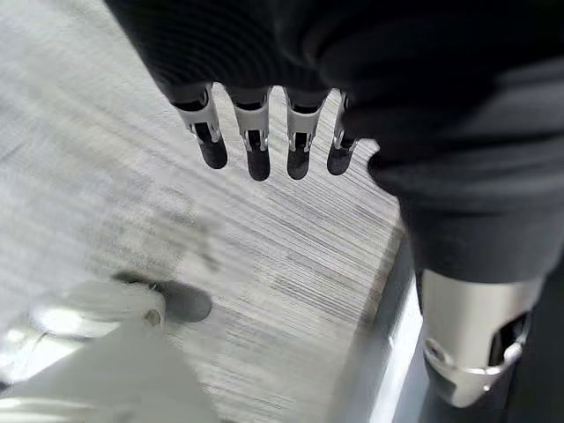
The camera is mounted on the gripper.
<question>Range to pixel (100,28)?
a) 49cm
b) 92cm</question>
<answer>a) 49cm</answer>
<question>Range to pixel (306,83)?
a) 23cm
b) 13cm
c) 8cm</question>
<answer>c) 8cm</answer>
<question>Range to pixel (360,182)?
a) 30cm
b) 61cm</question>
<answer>b) 61cm</answer>
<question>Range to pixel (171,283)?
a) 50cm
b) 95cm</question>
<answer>a) 50cm</answer>
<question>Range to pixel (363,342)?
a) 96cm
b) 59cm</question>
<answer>b) 59cm</answer>
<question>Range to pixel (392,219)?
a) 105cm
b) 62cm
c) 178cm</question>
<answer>b) 62cm</answer>
